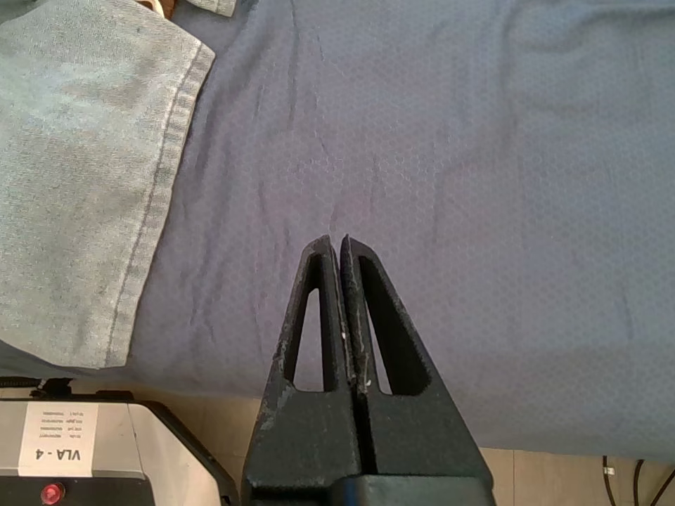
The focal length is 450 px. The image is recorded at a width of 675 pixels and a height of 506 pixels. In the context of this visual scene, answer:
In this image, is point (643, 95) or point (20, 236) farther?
point (643, 95)

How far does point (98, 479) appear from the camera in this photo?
661 mm

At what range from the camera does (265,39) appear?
393 millimetres

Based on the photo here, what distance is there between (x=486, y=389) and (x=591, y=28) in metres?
0.335

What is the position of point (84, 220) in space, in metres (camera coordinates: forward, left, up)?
(0.315, 0.185, 0.024)

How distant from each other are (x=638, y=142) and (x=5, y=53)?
532 millimetres

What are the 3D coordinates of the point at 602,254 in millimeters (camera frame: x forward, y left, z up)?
(377, -210, -1)

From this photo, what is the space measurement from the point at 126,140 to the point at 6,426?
2.117 feet

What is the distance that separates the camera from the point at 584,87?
0.410 meters

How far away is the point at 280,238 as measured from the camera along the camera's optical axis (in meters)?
0.351

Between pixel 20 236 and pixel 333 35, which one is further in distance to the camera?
pixel 333 35

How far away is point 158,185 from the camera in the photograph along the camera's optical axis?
0.339 metres

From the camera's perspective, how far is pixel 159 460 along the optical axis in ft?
2.223

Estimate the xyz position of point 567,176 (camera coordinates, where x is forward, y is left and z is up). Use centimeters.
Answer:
(38.9, -18.9, 6.4)

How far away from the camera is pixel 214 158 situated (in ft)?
1.171

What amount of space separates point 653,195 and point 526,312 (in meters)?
0.152

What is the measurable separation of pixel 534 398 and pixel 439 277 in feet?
0.395

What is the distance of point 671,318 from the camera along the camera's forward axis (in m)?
0.372

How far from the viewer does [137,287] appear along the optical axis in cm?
32.9

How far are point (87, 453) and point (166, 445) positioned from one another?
12.6cm
